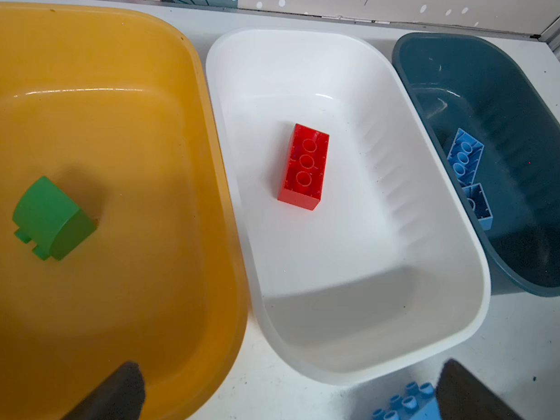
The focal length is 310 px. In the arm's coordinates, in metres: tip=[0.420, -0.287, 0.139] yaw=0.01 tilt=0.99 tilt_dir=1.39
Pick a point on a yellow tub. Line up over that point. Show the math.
Yellow tub: at (15, 92)
Where the gripper would land: (234, 377)
Gap right in the picture ≈ -0.177 m
Gap up in the picture ≈ 0.176 m
Picture right, in the arm's axes = (cos(yaw), sin(yaw)) = (cos(0.01), sin(0.01)) = (1.000, 0.010)
Picture up, in the arm's axes = (-sin(yaw), cos(yaw)) = (-0.010, 1.000)
Move = gap right × picture right + gap up × picture up = -0.177 × (1.000, 0.010) + 0.176 × (-0.010, 1.000) = (-0.179, 0.174) m
New position = tip + move = (0.420, -0.287) + (-0.179, 0.174) = (0.241, -0.113) m
Distance to move = √((-0.179)² + 0.174²) = 0.250 m
Lined up already (within 0.02 m)? 0.250 ≥ 0.02, so no
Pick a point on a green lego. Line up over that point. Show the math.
Green lego: at (51, 221)
Where the gripper would land: (234, 377)
Gap right in the picture ≈ -0.117 m
Gap up in the picture ≈ 0.076 m
Picture right, in the arm's axes = (cos(yaw), sin(yaw)) = (cos(0.01), sin(0.01)) = (1.000, 0.010)
Picture up, in the arm's axes = (-sin(yaw), cos(yaw)) = (-0.010, 1.000)
Move = gap right × picture right + gap up × picture up = -0.117 × (1.000, 0.010) + 0.076 × (-0.010, 1.000) = (-0.118, 0.075) m
New position = tip + move = (0.420, -0.287) + (-0.118, 0.075) = (0.302, -0.212) m
Distance to move = √((-0.118)² + 0.075²) = 0.140 m
Lined up already (within 0.02 m)? 0.140 ≥ 0.02, so no
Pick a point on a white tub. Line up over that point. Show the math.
White tub: at (370, 278)
Where the gripper would land: (234, 377)
Gap right in the picture ≈ 0.105 m
Gap up in the picture ≈ 0.065 m
Picture right, in the arm's axes = (cos(yaw), sin(yaw)) = (cos(0.01), sin(0.01)) = (1.000, 0.010)
Picture up, in the arm's axes = (-sin(yaw), cos(yaw)) = (-0.010, 1.000)
Move = gap right × picture right + gap up × picture up = 0.105 × (1.000, 0.010) + 0.065 × (-0.010, 1.000) = (0.104, 0.066) m
New position = tip + move = (0.420, -0.287) + (0.104, 0.066) = (0.524, -0.221) m
Distance to move = √(0.104² + 0.066²) = 0.123 m
Lined up already (within 0.02 m)? 0.123 ≥ 0.02, so no
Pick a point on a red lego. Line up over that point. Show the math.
Red lego: at (306, 156)
Where the gripper would land: (234, 377)
Gap right in the picture ≈ 0.046 m
Gap up in the picture ≈ 0.151 m
Picture right, in the arm's axes = (cos(yaw), sin(yaw)) = (cos(0.01), sin(0.01)) = (1.000, 0.010)
Picture up, in the arm's axes = (-sin(yaw), cos(yaw)) = (-0.010, 1.000)
Move = gap right × picture right + gap up × picture up = 0.046 × (1.000, 0.010) + 0.151 × (-0.010, 1.000) = (0.044, 0.151) m
New position = tip + move = (0.420, -0.287) + (0.044, 0.151) = (0.464, -0.136) m
Distance to move = √(0.044² + 0.151²) = 0.157 m
Lined up already (within 0.02 m)? 0.157 ≥ 0.02, so no
